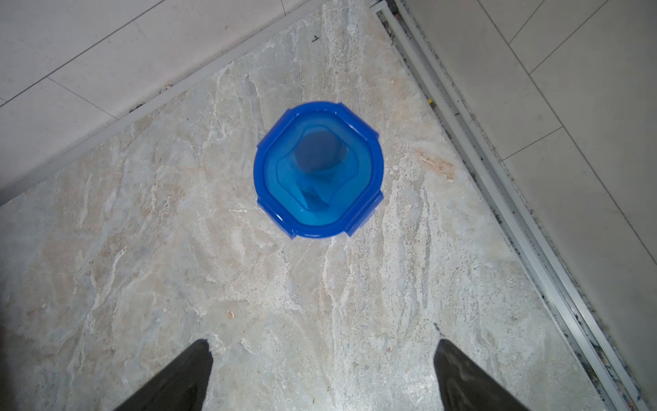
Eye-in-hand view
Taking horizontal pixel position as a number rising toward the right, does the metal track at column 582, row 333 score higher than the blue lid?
Yes
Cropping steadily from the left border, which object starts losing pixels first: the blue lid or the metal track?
The blue lid
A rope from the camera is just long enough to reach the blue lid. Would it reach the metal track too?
No
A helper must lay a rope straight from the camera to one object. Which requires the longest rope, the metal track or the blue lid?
The metal track
